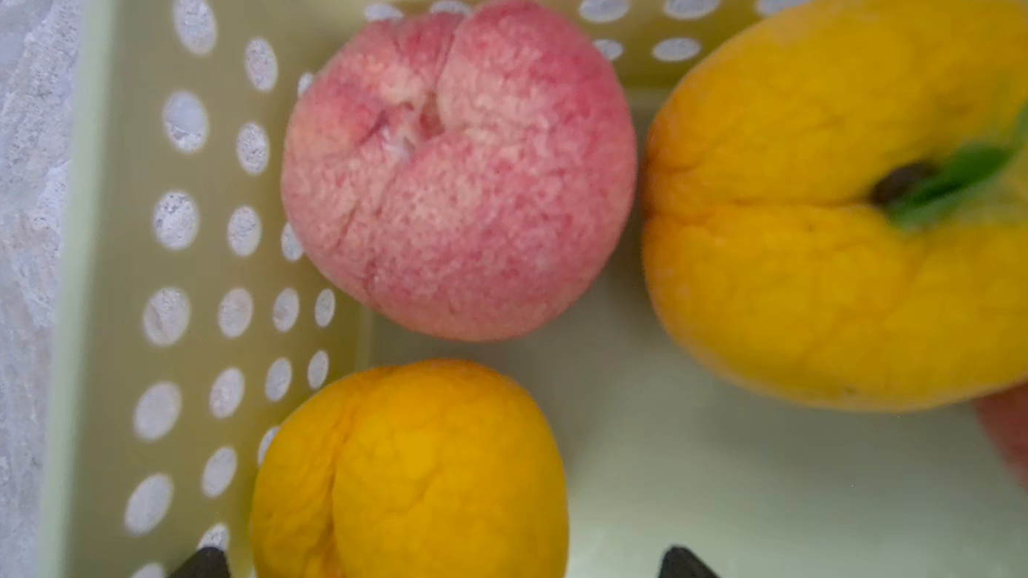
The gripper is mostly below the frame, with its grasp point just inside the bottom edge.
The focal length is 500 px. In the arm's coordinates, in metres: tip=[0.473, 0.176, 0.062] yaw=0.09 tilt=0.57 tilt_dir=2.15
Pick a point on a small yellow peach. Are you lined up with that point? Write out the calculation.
Small yellow peach: at (411, 541)
Where the gripper would land: (450, 576)
Gap right in the image: about -0.003 m
Gap up in the image: about 0.011 m
Image right, in the arm's axes = (cos(yaw), sin(yaw)) = (cos(0.09), sin(0.09)) = (0.996, 0.090)
Image up, in the arm's axes = (-sin(yaw), cos(yaw)) = (-0.090, 0.996)
Move = gap right * image right + gap up * image up = -0.003 * (0.996, 0.090) + 0.011 * (-0.090, 0.996) = (-0.004, 0.011) m
Target = tip + move = (0.473, 0.176) + (-0.004, 0.011) = (0.469, 0.187) m
Length of the move = sqrt((-0.004)^2 + 0.011^2) = 0.012 m
Lined up (within 0.02 m)? 0.012 < 0.02, so yes
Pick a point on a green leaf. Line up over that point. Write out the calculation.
Green leaf: at (962, 176)
Where the gripper would land: (450, 576)
Gap right in the image: about 0.072 m
Gap up in the image: about 0.065 m
Image right, in the arm's axes = (cos(yaw), sin(yaw)) = (cos(0.09), sin(0.09)) = (0.996, 0.090)
Image up, in the arm's axes = (-sin(yaw), cos(yaw)) = (-0.090, 0.996)
Move = gap right * image right + gap up * image up = 0.072 * (0.996, 0.090) + 0.065 * (-0.090, 0.996) = (0.066, 0.071) m
Target = tip + move = (0.473, 0.176) + (0.066, 0.071) = (0.539, 0.247) m
Length of the move = sqrt(0.066^2 + 0.071^2) = 0.097 m
Lined up before moving (within 0.02 m)? 0.097 >= 0.02, so no
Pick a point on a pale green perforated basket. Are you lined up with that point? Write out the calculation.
Pale green perforated basket: at (200, 173)
Where the gripper would land: (450, 576)
Gap right in the image: about -0.040 m
Gap up in the image: about 0.070 m
Image right, in the arm's axes = (cos(yaw), sin(yaw)) = (cos(0.09), sin(0.09)) = (0.996, 0.090)
Image up, in the arm's axes = (-sin(yaw), cos(yaw)) = (-0.090, 0.996)
Move = gap right * image right + gap up * image up = -0.040 * (0.996, 0.090) + 0.070 * (-0.090, 0.996) = (-0.046, 0.066) m
Target = tip + move = (0.473, 0.176) + (-0.046, 0.066) = (0.427, 0.242) m
Length of the move = sqrt((-0.046)^2 + 0.066^2) = 0.080 m
Lined up (within 0.02 m)? 0.080 >= 0.02, so no
